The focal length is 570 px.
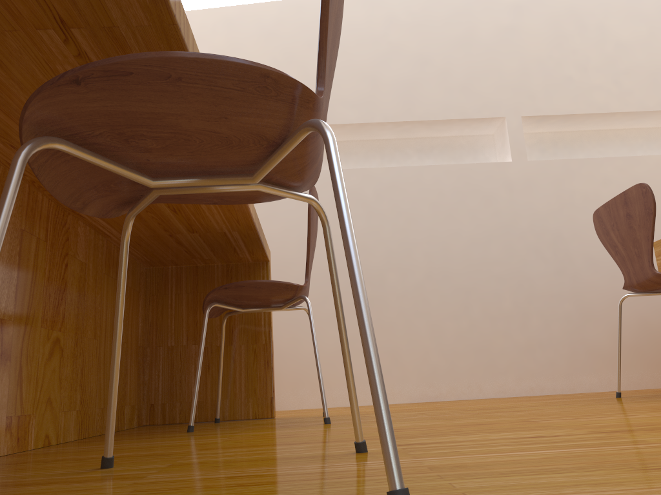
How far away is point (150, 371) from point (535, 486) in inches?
68.2

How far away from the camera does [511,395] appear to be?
2756 millimetres

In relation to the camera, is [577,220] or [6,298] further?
[577,220]

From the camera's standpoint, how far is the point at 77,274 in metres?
1.48

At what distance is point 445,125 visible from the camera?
317 centimetres

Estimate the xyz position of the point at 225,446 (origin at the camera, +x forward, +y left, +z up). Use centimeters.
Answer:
(102, 19, -36)

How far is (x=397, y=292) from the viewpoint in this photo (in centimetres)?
286

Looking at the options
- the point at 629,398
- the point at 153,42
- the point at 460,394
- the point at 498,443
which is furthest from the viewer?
the point at 460,394

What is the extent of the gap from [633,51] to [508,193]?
1144 millimetres

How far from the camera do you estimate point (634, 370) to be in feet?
9.17

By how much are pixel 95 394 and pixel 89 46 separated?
1083 millimetres

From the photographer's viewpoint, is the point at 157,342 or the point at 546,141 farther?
the point at 546,141

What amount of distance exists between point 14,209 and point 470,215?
2.26 m

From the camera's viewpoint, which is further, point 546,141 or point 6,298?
point 546,141

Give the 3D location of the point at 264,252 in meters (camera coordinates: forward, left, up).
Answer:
(1.98, 0.23, -0.02)

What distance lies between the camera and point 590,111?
123 inches

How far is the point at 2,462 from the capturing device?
970mm

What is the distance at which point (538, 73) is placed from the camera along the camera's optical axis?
3.18 metres

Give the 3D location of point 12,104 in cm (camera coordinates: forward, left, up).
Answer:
(91, 50, 23)

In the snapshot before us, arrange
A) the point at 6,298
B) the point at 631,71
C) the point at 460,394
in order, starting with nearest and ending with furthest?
the point at 6,298, the point at 460,394, the point at 631,71

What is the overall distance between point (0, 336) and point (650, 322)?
9.33 ft

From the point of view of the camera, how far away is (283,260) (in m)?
2.89

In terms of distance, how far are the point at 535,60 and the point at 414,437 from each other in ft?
9.11
